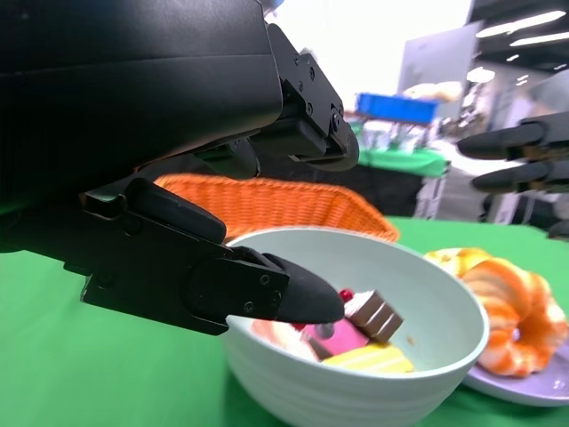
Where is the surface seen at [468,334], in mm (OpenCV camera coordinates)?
(128, 86, 250)

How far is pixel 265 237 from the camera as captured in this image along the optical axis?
1.070ft

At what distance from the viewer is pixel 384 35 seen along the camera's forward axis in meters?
2.073

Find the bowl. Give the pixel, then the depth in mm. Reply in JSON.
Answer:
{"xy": [356, 383], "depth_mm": 172}

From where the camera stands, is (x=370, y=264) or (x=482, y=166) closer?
(x=370, y=264)

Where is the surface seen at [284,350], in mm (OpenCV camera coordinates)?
(-3, 69, 178)

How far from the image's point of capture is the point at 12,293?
13.17 inches

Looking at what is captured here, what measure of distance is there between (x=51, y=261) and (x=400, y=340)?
386 mm

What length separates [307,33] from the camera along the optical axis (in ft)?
6.544

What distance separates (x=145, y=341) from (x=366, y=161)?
89.2 cm

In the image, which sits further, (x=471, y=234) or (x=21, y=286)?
(x=471, y=234)

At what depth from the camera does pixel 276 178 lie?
104.6 centimetres

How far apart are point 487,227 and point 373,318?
58.5cm

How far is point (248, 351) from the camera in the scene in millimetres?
194

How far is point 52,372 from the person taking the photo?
0.260 m

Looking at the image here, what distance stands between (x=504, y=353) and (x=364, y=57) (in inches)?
82.49

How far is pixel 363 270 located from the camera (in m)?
0.350

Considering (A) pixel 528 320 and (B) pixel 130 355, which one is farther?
(A) pixel 528 320
